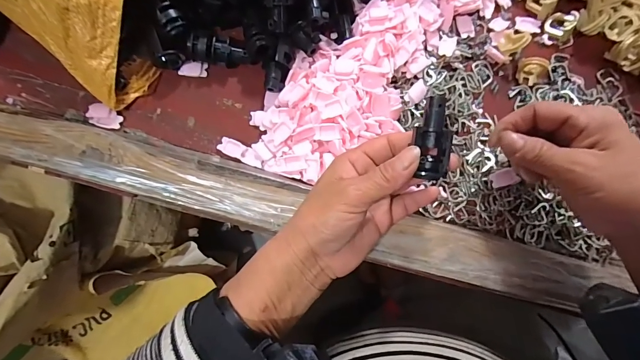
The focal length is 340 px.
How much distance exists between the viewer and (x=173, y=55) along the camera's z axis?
11.21 inches

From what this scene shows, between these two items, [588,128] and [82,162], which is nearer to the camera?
[588,128]

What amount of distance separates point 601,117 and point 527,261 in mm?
122

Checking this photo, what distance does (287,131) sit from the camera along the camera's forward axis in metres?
0.285

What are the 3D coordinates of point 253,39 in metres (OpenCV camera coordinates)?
(-0.055, -0.117, 0.282)

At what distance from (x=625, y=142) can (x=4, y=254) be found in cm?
75.1

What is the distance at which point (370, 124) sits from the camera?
0.288 m

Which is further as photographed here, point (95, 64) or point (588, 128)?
point (95, 64)

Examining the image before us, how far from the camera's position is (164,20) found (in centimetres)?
27.3

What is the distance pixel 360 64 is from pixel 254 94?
9.7cm

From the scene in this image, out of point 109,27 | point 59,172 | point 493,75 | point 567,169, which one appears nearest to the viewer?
point 567,169

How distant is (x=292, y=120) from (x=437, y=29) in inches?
6.24

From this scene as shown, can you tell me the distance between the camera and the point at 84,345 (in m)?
0.815

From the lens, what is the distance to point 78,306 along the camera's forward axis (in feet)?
2.483

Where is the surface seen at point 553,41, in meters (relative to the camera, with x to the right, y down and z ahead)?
(0.223, -0.132, 0.322)

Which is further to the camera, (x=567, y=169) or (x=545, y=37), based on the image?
(x=545, y=37)

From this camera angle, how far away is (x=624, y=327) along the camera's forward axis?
210mm

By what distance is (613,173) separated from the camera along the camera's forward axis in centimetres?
19.9

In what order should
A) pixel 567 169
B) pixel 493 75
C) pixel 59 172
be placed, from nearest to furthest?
pixel 567 169 → pixel 59 172 → pixel 493 75

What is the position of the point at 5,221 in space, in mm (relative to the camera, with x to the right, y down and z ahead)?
(-517, 67, 556)

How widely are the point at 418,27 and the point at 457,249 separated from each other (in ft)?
0.628

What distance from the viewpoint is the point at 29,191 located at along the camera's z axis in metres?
0.587

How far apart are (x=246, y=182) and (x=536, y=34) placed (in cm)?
30.6
